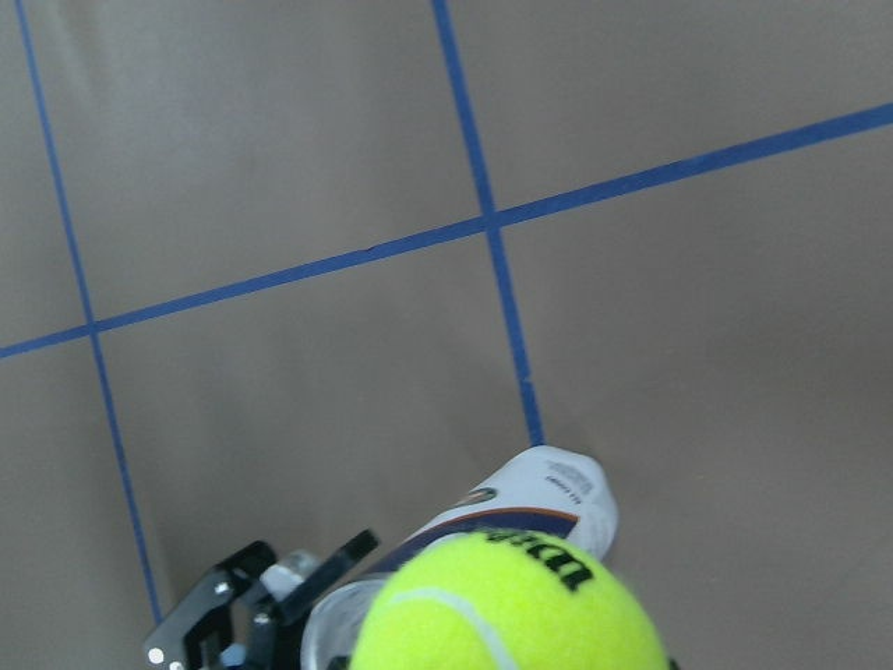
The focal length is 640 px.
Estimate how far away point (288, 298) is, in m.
0.486
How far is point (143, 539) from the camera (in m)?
0.590
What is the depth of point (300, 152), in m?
0.465
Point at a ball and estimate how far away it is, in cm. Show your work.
Position in the image: (489, 599)
Edge pixels: (376, 599), (635, 599)
Apparent span = 635 - 376 = 259 px
Physical span ~ 5.3 cm
Distance = focal length * physical span / apparent span = 640 * 5.3 / 259 = 13.1 cm
